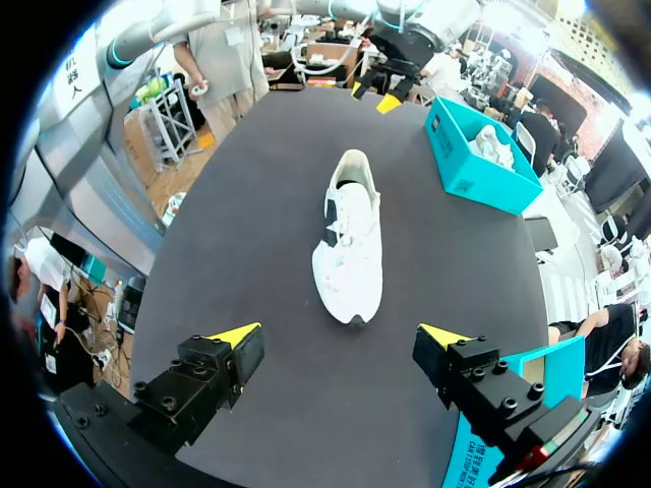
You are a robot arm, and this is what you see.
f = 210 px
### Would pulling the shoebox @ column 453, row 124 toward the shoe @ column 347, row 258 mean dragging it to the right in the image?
no

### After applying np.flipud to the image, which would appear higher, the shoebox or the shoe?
the shoe

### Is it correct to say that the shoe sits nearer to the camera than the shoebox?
yes

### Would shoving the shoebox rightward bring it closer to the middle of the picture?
no

